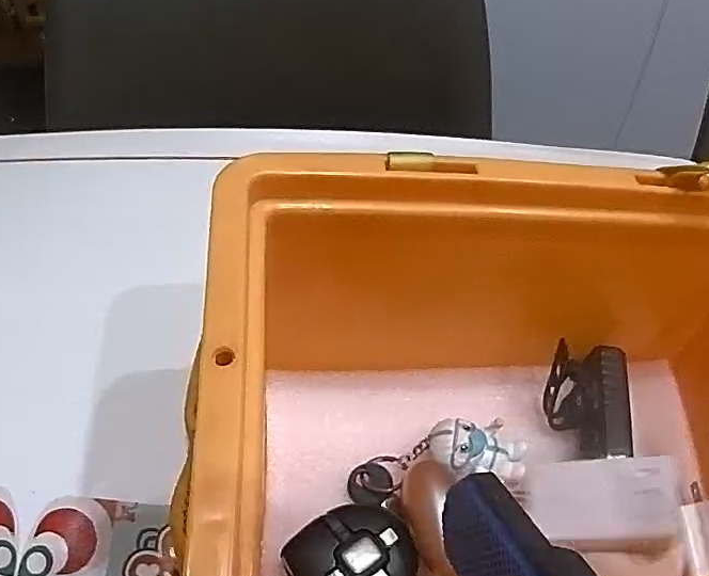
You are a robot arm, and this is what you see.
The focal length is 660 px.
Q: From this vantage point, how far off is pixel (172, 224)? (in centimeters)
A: 42.7 cm.
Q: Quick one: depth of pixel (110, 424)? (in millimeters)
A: 331 mm.
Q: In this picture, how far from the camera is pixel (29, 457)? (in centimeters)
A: 31.1 cm.
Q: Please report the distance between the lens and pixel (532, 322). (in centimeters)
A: 33.5 cm.
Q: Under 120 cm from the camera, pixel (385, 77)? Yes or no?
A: Yes.
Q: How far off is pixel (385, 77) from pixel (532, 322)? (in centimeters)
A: 29.3 cm.
